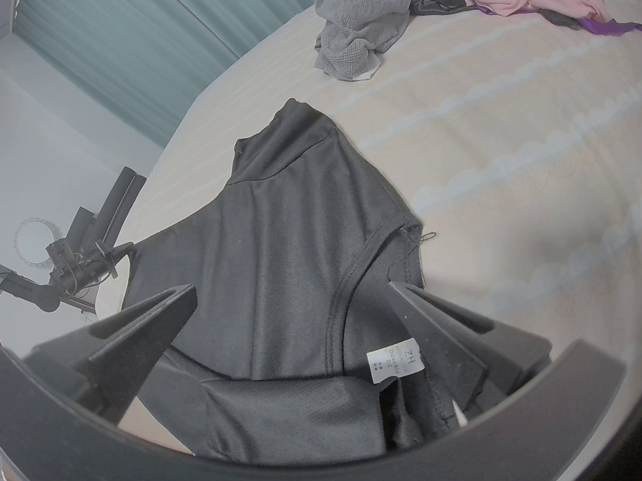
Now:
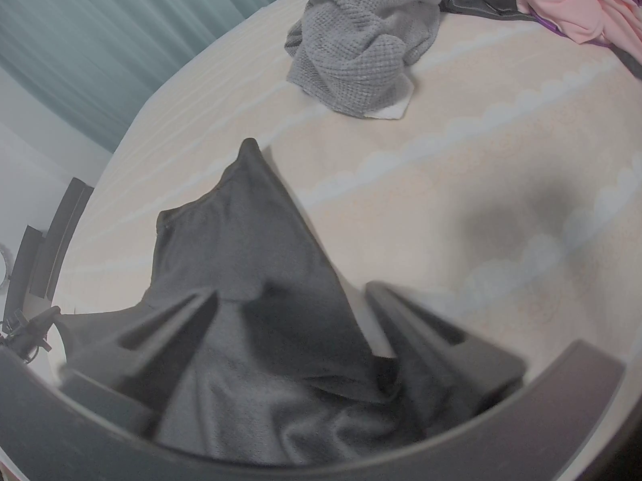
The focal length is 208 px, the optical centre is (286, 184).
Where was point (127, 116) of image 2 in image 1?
[177, 111]
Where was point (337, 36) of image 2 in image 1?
[336, 41]
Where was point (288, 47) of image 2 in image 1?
[316, 48]
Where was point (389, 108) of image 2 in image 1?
[363, 74]
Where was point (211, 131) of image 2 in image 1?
[268, 101]
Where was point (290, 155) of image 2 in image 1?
[316, 102]
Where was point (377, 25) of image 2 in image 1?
[353, 35]
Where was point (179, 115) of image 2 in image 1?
[239, 98]
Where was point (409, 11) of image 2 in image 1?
[383, 20]
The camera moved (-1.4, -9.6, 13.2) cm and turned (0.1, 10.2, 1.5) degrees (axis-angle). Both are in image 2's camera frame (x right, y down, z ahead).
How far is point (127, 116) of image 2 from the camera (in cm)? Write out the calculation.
Same point in image 1: (177, 111)
Lens distortion: too large to triangulate
Estimated depth: about 156.8 cm
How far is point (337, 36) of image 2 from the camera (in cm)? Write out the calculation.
Same point in image 1: (336, 41)
Lens distortion: too large to triangulate
Estimated depth: about 11.1 cm
